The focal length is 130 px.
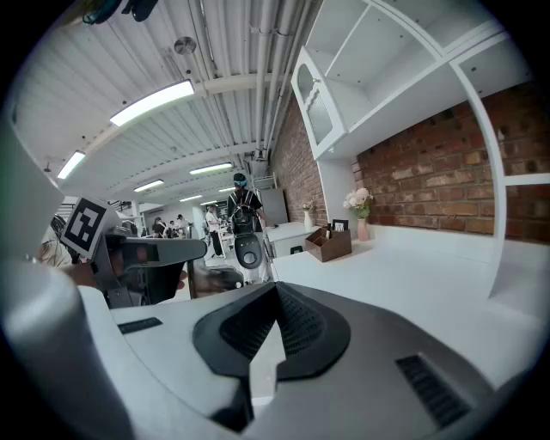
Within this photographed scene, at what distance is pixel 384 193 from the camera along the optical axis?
0.606 meters

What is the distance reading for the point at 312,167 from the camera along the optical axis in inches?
55.08

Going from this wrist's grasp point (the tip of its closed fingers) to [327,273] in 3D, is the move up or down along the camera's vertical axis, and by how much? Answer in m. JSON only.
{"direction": "down", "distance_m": 0.151}

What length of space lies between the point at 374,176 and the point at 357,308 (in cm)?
85.2

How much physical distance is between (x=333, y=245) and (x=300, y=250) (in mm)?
751

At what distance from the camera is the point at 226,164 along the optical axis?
3371 mm

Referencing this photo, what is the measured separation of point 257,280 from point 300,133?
2.162 meters

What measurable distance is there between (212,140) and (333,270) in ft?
11.431

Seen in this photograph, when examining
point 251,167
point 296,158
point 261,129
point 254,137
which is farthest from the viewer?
point 251,167

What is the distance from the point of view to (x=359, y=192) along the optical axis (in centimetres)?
59.6

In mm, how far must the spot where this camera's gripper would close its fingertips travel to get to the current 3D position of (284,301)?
23

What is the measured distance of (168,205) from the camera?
373.5 cm

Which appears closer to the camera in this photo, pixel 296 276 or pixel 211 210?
pixel 296 276

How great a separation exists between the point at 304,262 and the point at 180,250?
1.760 ft

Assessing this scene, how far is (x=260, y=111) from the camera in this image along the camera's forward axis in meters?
1.625

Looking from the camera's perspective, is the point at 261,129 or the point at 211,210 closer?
the point at 261,129

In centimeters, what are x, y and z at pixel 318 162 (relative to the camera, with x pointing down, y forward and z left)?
(-32.6, 70.4, -24.2)

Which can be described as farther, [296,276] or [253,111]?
[253,111]

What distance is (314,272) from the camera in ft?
1.550

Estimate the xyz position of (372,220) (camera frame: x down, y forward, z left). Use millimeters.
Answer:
(10, 734, -621)

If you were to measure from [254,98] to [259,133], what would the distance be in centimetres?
67.3

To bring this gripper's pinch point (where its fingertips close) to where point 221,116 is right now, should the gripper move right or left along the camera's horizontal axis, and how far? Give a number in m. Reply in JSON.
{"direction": "left", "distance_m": 0.987}

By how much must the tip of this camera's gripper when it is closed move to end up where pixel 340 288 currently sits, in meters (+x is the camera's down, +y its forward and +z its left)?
(0.157, 0.236, -0.200)

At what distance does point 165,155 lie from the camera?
2518 millimetres

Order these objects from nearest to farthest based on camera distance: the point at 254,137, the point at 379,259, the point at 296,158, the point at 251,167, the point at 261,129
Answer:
the point at 379,259 < the point at 296,158 < the point at 261,129 < the point at 254,137 < the point at 251,167

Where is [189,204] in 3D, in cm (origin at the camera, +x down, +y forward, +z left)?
(-49.0, 383.9, 289.8)

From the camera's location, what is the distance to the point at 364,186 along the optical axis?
0.745m
